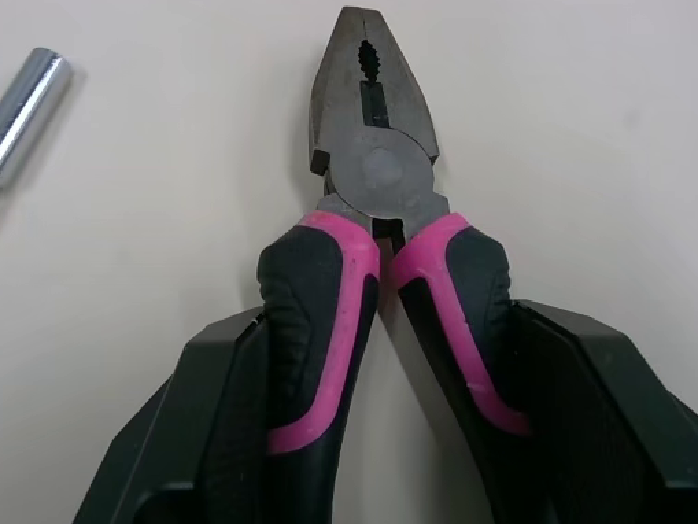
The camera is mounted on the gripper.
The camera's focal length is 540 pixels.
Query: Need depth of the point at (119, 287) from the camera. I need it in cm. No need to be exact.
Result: 11 centimeters.
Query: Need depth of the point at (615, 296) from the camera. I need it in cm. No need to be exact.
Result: 11 centimeters.
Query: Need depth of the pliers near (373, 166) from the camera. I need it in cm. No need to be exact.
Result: 11 centimeters.
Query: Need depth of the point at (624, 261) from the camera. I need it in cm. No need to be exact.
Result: 11 centimeters.
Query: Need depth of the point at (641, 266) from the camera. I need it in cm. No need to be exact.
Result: 11 centimeters.
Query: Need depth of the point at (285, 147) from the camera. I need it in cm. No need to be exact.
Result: 12 centimeters.
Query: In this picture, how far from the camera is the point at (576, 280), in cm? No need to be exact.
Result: 11 centimeters.
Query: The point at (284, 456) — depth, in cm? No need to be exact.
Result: 8 centimeters.
